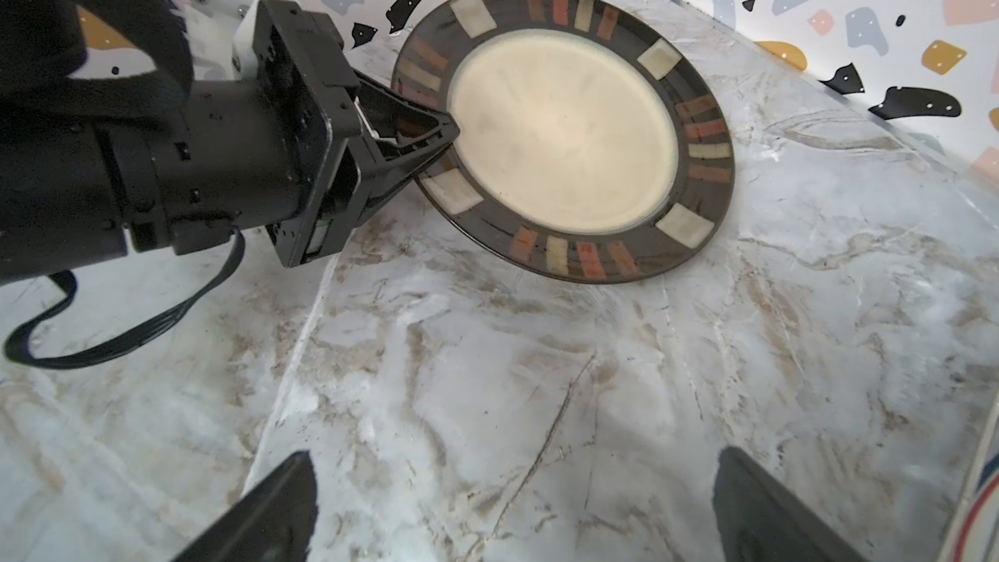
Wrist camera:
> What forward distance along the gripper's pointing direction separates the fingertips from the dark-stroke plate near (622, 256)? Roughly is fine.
To be level with the dark-stroke plate near (622, 256), the gripper must still advance 6 in.
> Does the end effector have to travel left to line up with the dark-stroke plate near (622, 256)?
no
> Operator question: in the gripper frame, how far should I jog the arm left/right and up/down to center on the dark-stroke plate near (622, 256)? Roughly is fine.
The alignment correction needed for the dark-stroke plate near (622, 256) in the end effector's frame is 2 in right and 1 in down.
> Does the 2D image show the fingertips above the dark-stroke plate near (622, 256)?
No.
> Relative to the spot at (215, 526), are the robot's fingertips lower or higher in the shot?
The robot's fingertips are higher in the shot.
